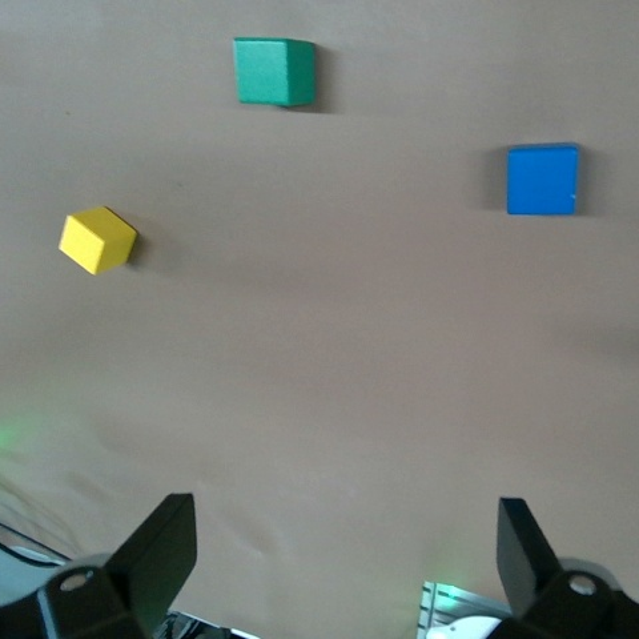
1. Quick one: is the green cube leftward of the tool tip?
yep
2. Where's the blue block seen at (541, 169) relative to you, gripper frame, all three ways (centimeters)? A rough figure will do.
13 right, 15 up, 25 forward
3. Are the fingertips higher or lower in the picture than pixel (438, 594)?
higher
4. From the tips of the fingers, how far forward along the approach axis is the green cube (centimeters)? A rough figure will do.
28
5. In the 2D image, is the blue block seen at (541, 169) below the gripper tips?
nope
